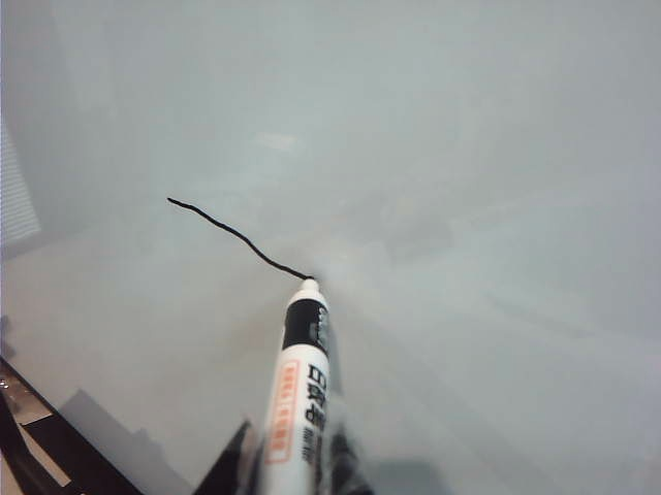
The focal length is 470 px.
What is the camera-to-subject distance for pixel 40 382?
0.505m

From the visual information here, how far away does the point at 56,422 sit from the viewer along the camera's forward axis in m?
0.573

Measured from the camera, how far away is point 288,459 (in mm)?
83

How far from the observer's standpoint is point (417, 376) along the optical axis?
19.0cm

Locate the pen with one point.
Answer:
[296, 388]
